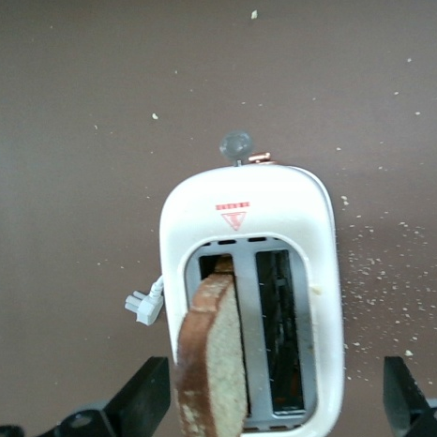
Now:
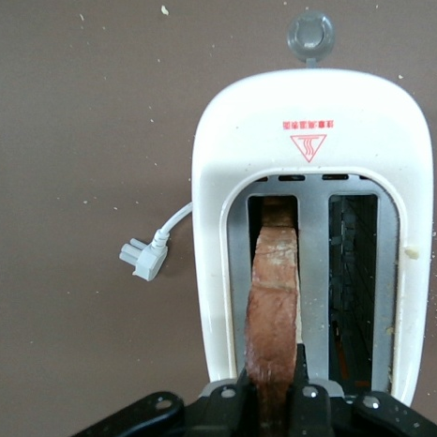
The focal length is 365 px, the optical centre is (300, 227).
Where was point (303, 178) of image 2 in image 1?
[235, 242]
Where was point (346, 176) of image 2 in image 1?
[264, 238]
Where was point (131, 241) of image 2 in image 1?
[134, 293]
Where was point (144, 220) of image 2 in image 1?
[145, 276]
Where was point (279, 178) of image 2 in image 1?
[219, 243]
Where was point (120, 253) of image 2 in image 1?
[125, 304]
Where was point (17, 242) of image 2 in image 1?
[46, 299]
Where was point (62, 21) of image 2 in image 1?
[82, 130]
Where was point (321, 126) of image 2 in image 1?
[241, 206]
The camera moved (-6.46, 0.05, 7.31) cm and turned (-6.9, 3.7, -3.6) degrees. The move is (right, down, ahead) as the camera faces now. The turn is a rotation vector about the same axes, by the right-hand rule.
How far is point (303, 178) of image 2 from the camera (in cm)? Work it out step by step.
Same point in image 1: (235, 242)
Lens distortion: small
Without the rotation = (235, 242) rotated by (6.9, -3.7, 3.6) degrees = (211, 193)
Shift in x = 211 - 303 = -92 px
Pixels from centre = 211 - 300 = -89 px
Depth = (focal length * move right - pixels from centre * move ahead) / shift = (365 * (-6.46) - (-89) * 7.31) / (-92) = (-2357.9 - (-650.59)) / (-92) = -1707.31 / (-92) = 18.6 cm
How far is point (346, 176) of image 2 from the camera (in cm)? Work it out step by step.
Same point in image 1: (264, 238)
Lens distortion: small
Without the rotation = (264, 238) rotated by (6.9, -3.7, 3.6) degrees = (241, 191)
Shift in x = 241 - 346 = -105 px
Pixels from centre = 241 - 300 = -59 px
Depth = (focal length * move right - pixels from centre * move ahead) / shift = (365 * (-6.46) - (-59) * 7.31) / (-105) = (-2357.9 - (-431.29)) / (-105) = -1926.61 / (-105) = 18.3 cm
